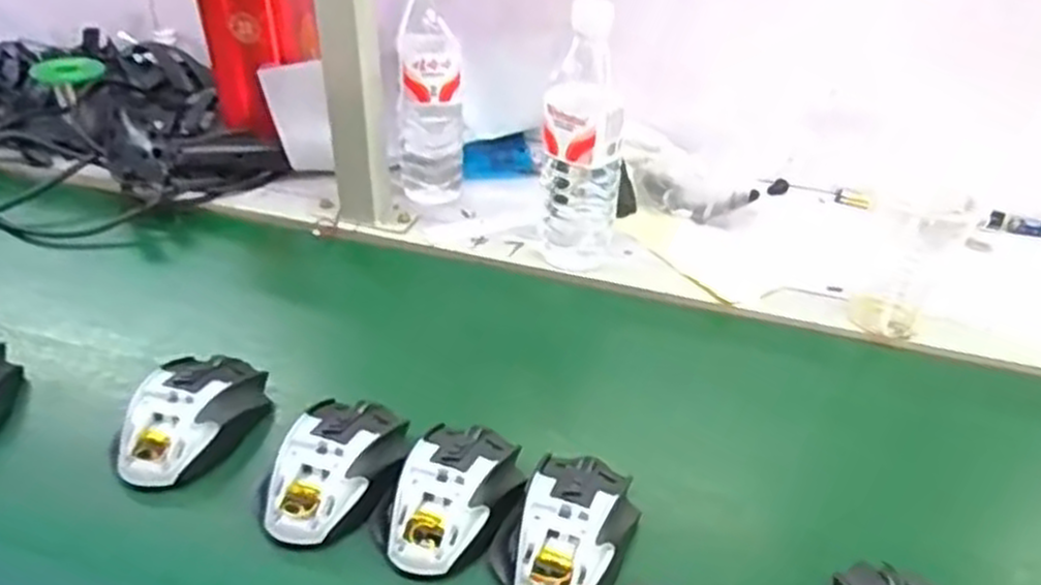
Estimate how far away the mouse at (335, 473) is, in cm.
50.3
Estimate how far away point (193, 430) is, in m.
0.52
